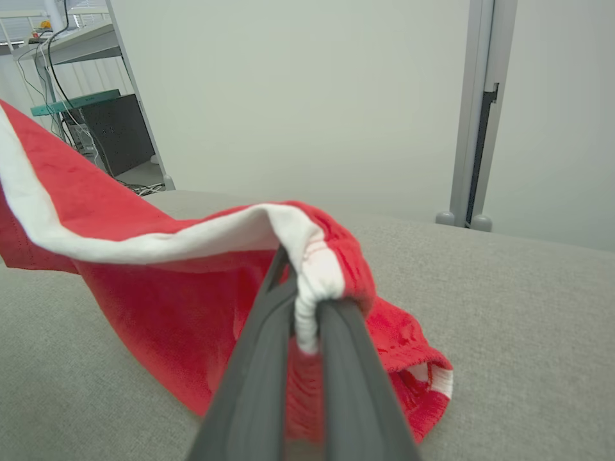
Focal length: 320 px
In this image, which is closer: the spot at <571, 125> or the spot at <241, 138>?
spot at <571, 125>
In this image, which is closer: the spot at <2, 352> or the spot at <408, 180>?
spot at <2, 352>
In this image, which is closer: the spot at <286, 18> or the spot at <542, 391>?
spot at <542, 391>
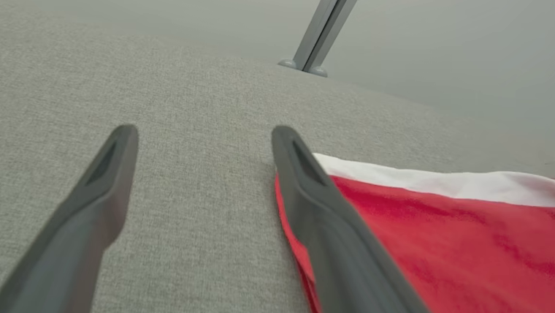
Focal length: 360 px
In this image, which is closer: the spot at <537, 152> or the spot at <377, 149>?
spot at <377, 149>
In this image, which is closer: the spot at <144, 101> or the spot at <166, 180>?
spot at <166, 180>
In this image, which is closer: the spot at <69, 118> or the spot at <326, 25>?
spot at <69, 118>
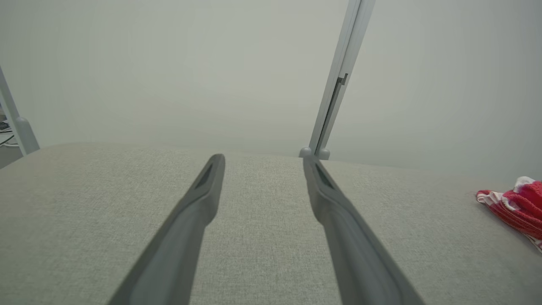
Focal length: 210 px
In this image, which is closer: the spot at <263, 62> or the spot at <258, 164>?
spot at <258, 164>
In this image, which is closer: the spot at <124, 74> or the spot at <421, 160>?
spot at <124, 74>
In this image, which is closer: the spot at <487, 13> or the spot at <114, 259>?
spot at <114, 259>
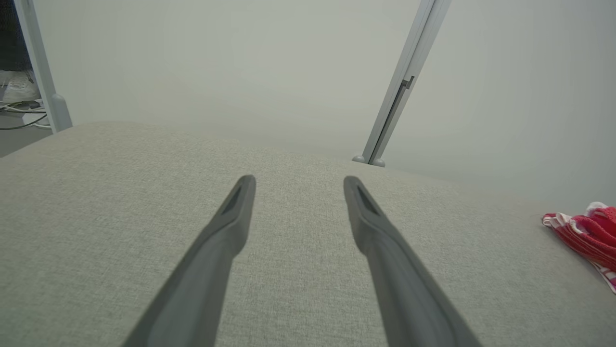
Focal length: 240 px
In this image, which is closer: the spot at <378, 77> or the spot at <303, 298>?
spot at <303, 298>
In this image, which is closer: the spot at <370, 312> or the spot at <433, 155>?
spot at <370, 312>
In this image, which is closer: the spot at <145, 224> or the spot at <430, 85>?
spot at <145, 224>
